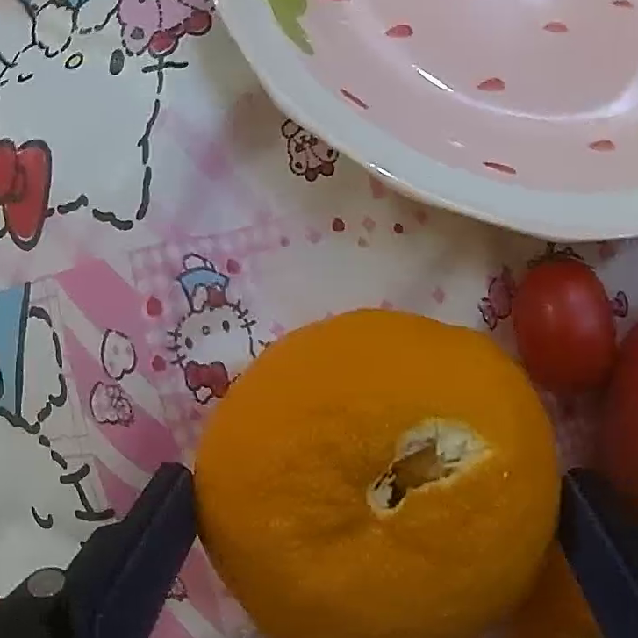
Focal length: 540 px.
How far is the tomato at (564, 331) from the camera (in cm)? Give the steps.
Physical span ≈ 3.8 cm
Edges: (554, 256), (574, 395)
Apparent span = √((574 - 554)² + (395 - 256)²) = 140 px
Distance = focal length × physical span / apparent span = 540 × 3.8 / 140 = 14.7 cm
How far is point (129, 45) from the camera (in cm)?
14.3
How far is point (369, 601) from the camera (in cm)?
8.5
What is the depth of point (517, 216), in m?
0.128
